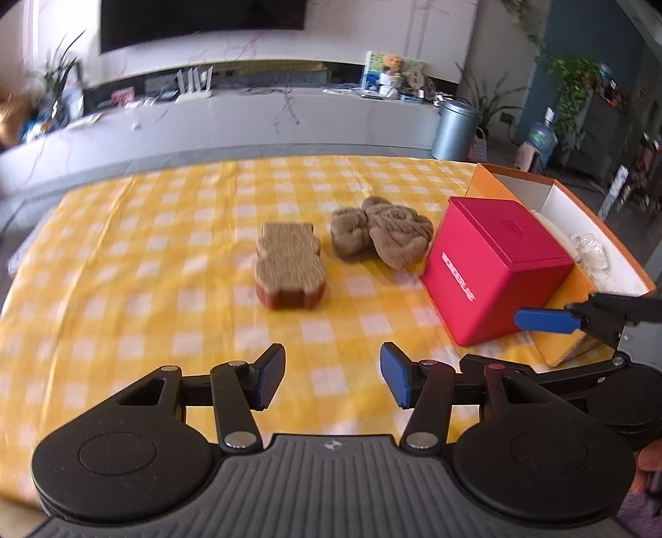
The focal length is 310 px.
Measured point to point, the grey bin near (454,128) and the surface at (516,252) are 66.7in apart.
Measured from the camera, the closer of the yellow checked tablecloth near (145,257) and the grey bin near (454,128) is the yellow checked tablecloth.
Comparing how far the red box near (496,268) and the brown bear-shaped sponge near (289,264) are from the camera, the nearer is the red box.
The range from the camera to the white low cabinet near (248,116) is 57.2in.
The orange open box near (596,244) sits 13.6in from the camera.
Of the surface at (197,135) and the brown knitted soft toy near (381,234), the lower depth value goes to the brown knitted soft toy near (381,234).
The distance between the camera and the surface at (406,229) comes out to 14.1in.
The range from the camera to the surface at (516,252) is 9.7in.
